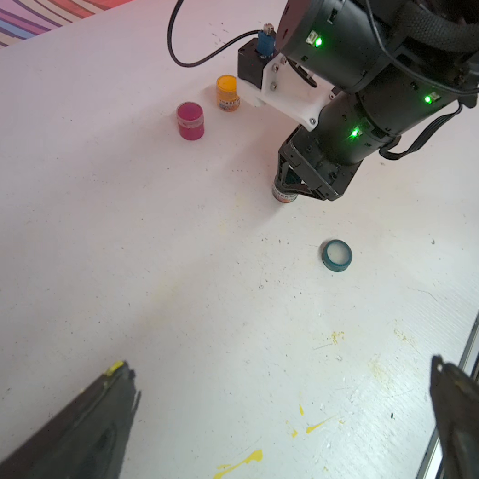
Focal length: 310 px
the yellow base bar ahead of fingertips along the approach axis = not found
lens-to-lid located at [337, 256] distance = 35.5 cm
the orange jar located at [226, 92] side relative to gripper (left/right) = left
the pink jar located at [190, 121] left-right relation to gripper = left
